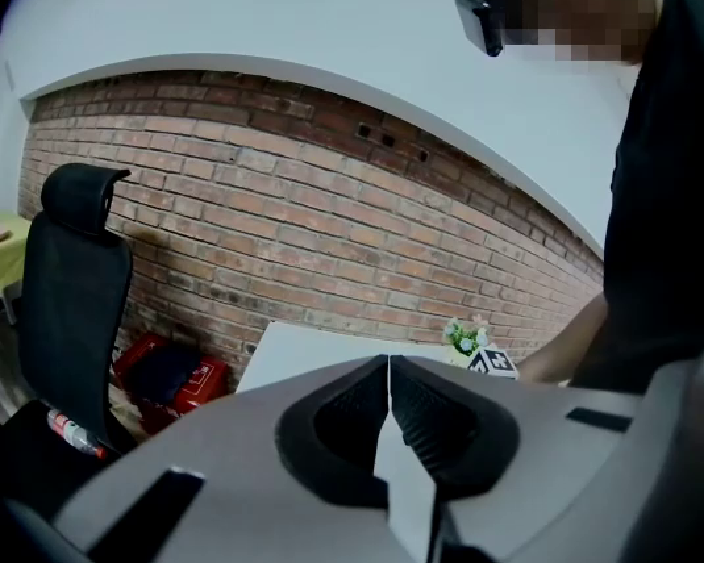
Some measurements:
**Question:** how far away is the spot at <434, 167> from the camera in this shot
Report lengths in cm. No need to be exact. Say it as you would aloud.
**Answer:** Fifty-two centimetres.

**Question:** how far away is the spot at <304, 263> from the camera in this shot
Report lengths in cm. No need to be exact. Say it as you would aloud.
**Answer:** Fifty-nine centimetres.

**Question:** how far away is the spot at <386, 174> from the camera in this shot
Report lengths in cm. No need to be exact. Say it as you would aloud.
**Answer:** Fifty-two centimetres.

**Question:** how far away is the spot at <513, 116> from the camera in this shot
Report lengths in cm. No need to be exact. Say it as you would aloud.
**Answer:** Thirty-four centimetres.

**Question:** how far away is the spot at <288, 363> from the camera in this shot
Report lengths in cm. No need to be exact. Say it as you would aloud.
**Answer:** Forty-nine centimetres.

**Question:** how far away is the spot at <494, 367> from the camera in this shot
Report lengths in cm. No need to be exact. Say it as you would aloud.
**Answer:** Twenty-eight centimetres.

